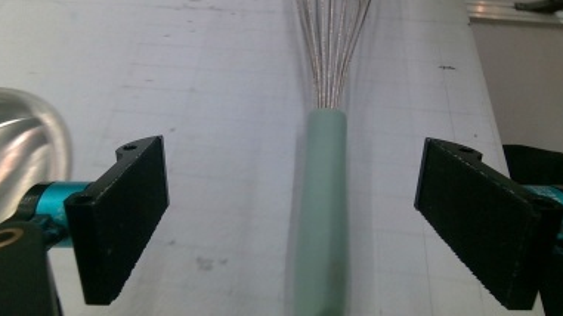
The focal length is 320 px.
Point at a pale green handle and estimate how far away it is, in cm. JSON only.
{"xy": [319, 293], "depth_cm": 13.7}
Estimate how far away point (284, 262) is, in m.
0.17
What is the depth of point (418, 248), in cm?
16.4
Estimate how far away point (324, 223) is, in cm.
15.0
